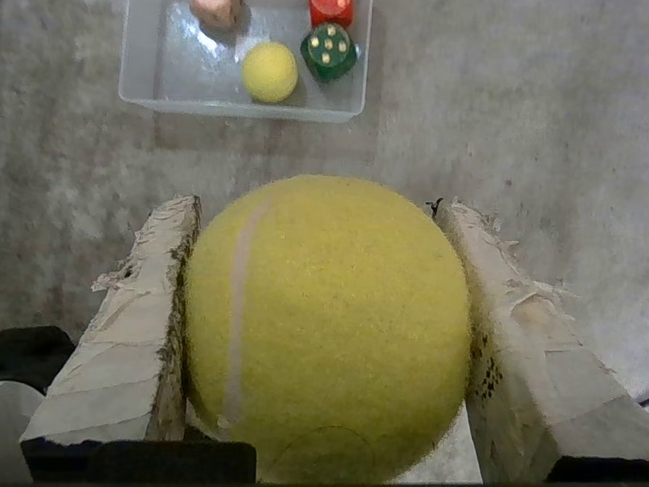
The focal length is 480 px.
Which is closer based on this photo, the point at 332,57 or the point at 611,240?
the point at 332,57

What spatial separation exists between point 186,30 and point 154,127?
125mm

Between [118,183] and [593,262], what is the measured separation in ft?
1.894

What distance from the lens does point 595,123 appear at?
0.587 m

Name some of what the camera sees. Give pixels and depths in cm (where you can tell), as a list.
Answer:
- carpet [580, 122]: 58.6 cm
- clear box [137, 47]
- tennis ball [325, 325]

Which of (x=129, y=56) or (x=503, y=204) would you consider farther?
(x=503, y=204)

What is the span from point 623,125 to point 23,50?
0.735 m

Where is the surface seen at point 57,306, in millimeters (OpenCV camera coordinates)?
(-338, 80, 575)

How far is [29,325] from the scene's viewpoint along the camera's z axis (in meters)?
0.576

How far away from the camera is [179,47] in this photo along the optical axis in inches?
22.62

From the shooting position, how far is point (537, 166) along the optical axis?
23.04 inches

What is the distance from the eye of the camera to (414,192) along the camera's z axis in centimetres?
58.2

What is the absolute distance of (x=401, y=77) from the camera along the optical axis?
58.0 cm

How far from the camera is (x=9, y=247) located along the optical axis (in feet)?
1.878

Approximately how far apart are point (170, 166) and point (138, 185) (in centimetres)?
4.7

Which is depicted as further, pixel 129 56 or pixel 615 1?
pixel 615 1

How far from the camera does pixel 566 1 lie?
0.585 metres

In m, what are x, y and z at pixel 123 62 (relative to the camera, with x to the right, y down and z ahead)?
(-0.219, -0.196, 0.500)
